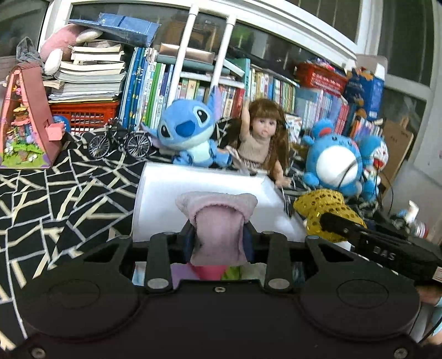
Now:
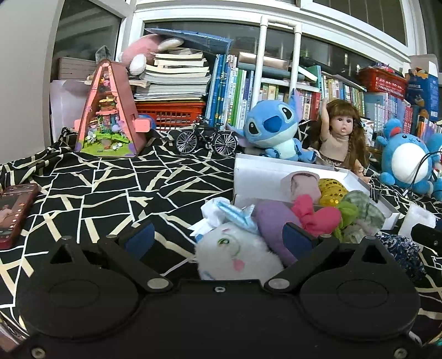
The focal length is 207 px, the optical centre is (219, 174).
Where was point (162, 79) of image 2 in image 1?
[76, 78]
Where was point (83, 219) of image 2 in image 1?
[10, 263]
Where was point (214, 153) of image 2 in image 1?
[127, 155]
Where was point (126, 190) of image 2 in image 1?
[40, 219]
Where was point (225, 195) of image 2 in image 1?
[128, 220]
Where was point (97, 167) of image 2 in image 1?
[16, 187]
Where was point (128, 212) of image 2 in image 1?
[43, 250]
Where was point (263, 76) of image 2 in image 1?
[183, 70]
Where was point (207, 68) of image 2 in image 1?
[123, 64]
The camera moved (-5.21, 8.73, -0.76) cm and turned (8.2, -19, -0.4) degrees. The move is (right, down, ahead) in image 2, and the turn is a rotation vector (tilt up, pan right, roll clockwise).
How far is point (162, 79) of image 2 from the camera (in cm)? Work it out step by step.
In image 1: (76, 78)
Lens distortion: too large to triangulate
Estimated depth ≈ 53.9 cm
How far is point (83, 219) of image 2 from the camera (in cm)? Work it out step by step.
In image 1: (10, 263)
Lens distortion: too large to triangulate
Estimated depth ≈ 22.4 cm
